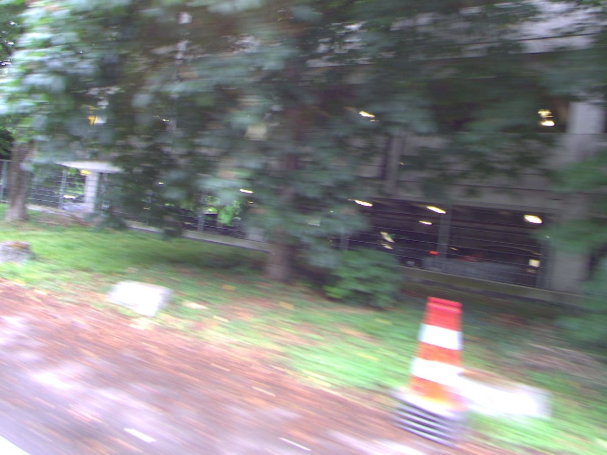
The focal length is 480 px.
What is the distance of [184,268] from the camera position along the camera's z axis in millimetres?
8384

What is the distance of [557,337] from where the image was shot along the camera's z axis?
21.7ft

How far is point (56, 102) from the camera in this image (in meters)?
5.12

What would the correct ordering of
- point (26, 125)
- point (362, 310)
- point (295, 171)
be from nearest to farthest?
point (26, 125)
point (362, 310)
point (295, 171)

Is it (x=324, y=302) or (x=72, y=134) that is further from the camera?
(x=324, y=302)

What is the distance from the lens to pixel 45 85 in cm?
472

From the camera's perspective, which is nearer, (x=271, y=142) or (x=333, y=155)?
(x=271, y=142)

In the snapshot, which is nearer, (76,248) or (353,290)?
(353,290)

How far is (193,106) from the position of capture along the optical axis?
18.4 feet

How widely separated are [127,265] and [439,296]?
18.9 feet

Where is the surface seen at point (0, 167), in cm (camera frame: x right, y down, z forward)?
(-1606, -306, 2532)

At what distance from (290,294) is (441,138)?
3.02m

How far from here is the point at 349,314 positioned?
21.2 feet

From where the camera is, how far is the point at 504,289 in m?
10.1

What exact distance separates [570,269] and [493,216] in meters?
8.19

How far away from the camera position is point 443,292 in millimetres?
9964

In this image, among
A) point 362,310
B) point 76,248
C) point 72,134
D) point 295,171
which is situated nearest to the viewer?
point 72,134

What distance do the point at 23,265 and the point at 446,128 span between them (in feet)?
21.8

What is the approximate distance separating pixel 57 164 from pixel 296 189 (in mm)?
2901

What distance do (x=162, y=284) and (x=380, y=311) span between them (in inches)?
129

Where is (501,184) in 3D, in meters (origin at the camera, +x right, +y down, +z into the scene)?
(4.28, -0.90, 10.32)

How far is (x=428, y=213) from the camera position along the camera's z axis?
1894 cm

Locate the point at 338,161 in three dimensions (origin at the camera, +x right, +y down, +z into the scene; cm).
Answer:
(48, -86, 649)
